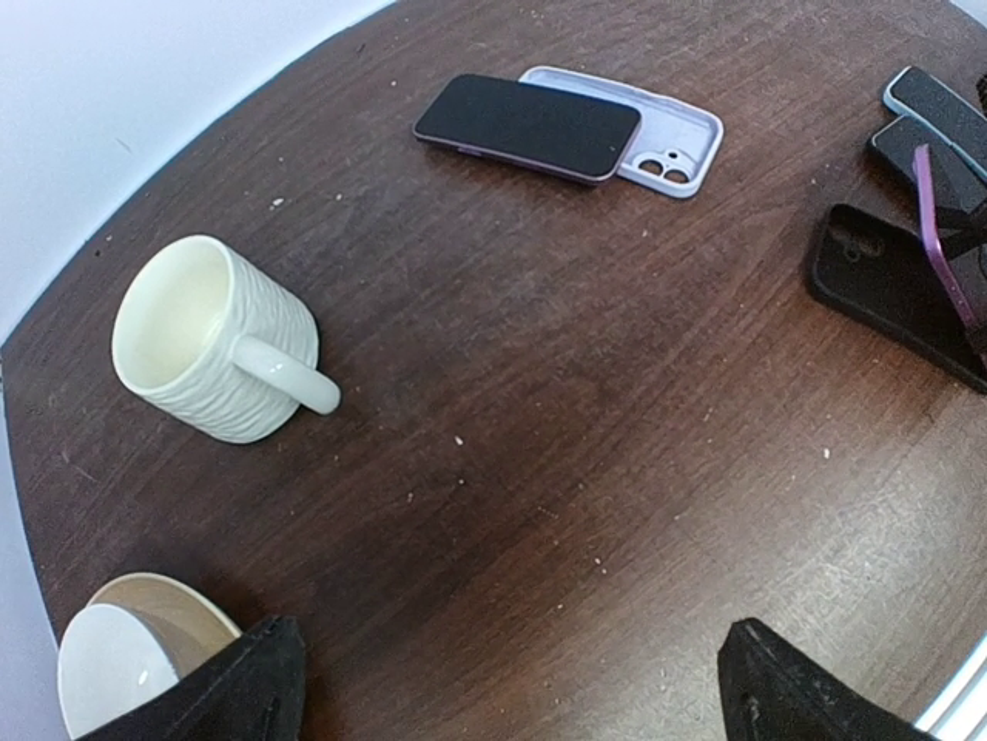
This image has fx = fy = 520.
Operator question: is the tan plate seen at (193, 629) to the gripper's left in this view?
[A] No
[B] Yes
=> B
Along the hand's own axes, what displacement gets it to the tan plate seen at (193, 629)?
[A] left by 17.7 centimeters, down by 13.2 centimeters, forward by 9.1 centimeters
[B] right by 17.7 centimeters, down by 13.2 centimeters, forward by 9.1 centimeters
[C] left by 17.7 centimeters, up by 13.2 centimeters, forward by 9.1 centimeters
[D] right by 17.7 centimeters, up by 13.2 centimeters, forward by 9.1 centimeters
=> A
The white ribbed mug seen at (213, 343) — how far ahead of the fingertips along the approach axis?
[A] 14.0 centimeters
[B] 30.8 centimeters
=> A
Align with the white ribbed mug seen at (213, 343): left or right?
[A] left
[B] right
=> A
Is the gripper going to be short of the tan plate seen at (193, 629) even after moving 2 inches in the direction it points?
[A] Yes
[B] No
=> A
